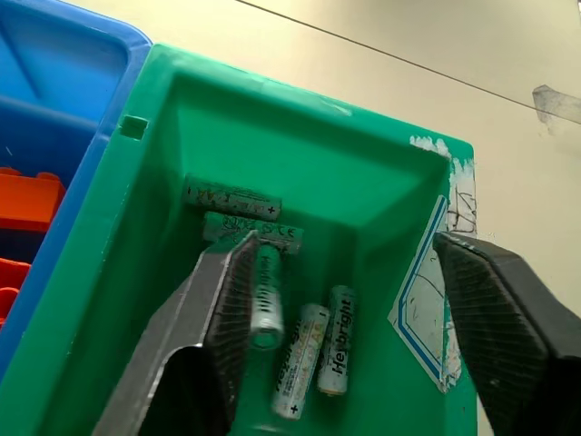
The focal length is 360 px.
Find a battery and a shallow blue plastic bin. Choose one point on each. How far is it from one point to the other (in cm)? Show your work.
Battery: at (297, 370), depth: about 16.0 cm
Shallow blue plastic bin: at (53, 127), depth: about 15.5 cm
Offset across the image: about 15.2 cm
Depth offset = 16.0 - 15.5 = 0.5 cm
Total distance = sqrt(offset across the image^2 + depth offset^2) = sqrt(15.2^2 + 0.5^2) = 15.2 cm
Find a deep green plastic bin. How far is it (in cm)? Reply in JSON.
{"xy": [346, 172], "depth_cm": 15.5}
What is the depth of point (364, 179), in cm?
15.7
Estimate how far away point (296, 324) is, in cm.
17.1
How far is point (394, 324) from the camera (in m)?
0.151
